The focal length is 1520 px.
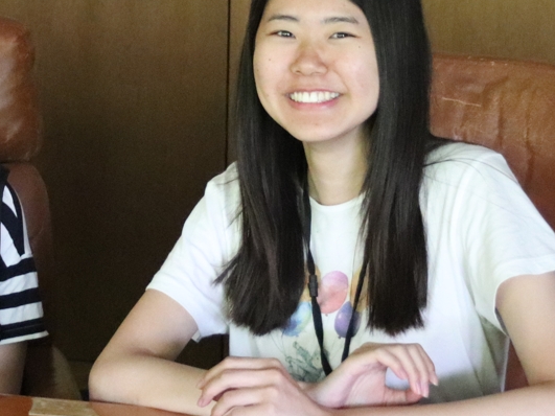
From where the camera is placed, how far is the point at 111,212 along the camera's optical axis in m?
3.65

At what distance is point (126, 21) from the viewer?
3.57m

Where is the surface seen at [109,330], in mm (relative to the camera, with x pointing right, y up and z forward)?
(-411, -300, 3702)

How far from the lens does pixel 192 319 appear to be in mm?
1899

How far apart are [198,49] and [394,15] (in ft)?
5.86

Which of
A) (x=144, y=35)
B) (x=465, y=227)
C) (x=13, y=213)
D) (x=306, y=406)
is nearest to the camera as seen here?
(x=306, y=406)

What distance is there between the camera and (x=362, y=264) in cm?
186

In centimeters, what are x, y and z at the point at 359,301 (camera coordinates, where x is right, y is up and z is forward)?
(10, -11, 185)

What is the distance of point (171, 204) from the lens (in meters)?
3.65

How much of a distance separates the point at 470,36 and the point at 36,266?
1491 mm

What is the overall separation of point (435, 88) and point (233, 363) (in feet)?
2.33

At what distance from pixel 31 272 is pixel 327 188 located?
514 mm

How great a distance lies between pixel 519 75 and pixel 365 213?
414 mm

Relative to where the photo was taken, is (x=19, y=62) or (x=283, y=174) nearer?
(x=283, y=174)

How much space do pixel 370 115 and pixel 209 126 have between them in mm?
1795

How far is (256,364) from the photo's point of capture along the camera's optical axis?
158 centimetres

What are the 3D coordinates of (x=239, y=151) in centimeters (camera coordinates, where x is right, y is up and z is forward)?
(-5, 7, 191)

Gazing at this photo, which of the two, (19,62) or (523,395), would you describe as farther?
(19,62)

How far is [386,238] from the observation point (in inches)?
71.3

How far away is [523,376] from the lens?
2.05 metres

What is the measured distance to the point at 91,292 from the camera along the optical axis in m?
3.69

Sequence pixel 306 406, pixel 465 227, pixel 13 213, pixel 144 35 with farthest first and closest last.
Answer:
1. pixel 144 35
2. pixel 13 213
3. pixel 465 227
4. pixel 306 406

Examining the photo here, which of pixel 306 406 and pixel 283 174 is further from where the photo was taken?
pixel 283 174
